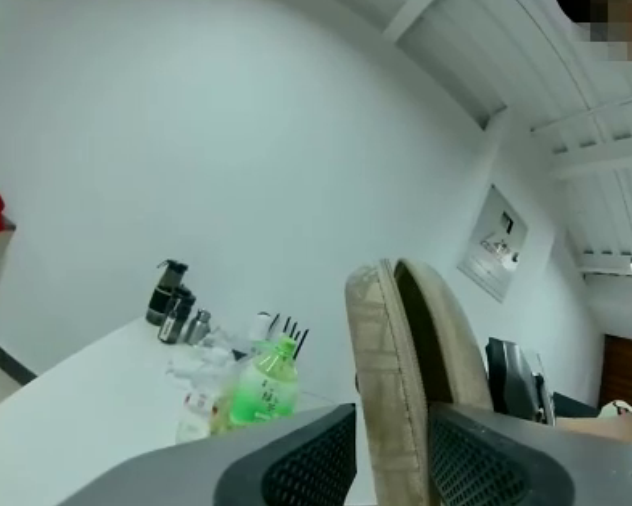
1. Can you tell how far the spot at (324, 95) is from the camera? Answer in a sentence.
That's 120.9 centimeters.
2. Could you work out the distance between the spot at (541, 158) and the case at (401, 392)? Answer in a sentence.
It's about 214.8 centimeters.
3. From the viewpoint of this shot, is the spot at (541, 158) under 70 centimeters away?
no
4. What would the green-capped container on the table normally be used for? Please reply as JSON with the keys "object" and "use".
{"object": "plastic bottle", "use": "holding liquid"}
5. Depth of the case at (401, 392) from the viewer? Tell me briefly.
Looks like 9.2 centimeters.
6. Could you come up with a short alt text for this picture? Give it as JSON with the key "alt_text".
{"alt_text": "A gripper holding a beige, partly open case in a white room, with bottles on a white table behind it"}
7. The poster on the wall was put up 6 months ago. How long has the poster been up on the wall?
The poster has been up for 6 months.
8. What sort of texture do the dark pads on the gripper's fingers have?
A mesh-like grid of holes
